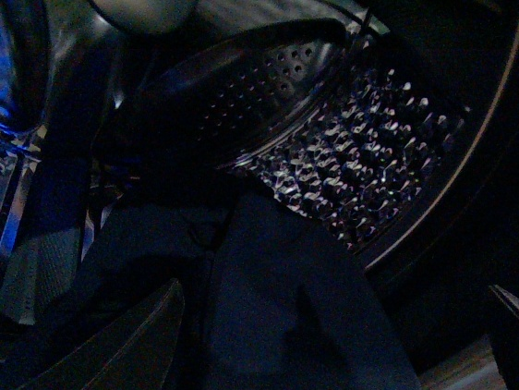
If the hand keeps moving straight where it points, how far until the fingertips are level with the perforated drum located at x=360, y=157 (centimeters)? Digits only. 35.2
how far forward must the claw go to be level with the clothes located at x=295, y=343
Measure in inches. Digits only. 2.6
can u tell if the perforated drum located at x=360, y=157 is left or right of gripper right
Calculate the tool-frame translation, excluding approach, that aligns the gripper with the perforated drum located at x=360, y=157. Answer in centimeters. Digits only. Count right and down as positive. 7.0, 8.4
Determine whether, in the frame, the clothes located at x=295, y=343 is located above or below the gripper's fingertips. below
